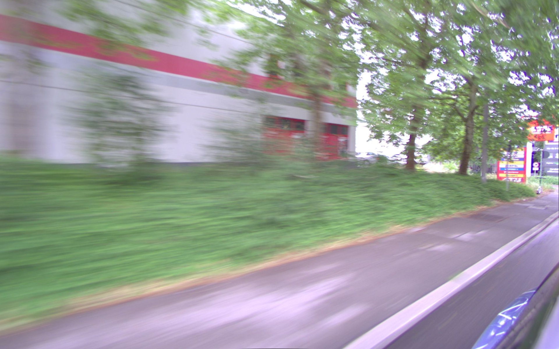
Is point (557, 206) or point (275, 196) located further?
point (557, 206)

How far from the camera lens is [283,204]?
4.84m

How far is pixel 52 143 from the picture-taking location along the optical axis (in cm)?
1005

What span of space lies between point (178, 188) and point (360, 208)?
154 inches

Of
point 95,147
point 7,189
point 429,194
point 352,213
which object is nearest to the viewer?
point 7,189

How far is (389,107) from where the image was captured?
6.35m

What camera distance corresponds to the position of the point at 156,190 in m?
5.46

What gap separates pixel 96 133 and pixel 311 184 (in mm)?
4314

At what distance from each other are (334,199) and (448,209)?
15.7 ft

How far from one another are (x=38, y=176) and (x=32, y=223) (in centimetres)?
185

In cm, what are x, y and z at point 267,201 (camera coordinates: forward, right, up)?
(472, -13, -47)

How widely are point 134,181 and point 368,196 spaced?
5075mm

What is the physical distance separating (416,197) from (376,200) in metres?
2.04

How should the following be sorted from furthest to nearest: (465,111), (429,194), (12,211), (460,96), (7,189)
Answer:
(465,111), (460,96), (429,194), (7,189), (12,211)

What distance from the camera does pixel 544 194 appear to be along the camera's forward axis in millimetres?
18471

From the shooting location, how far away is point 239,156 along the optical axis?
5.66 meters

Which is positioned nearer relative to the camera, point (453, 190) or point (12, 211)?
point (12, 211)

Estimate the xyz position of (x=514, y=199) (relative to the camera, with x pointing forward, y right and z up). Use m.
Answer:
(13.99, 11.54, -1.29)

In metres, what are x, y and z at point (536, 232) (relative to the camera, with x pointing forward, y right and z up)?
(6.93, 6.26, -1.41)

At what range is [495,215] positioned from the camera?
9120mm

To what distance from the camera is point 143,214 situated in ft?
13.2

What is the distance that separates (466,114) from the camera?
17.9 metres
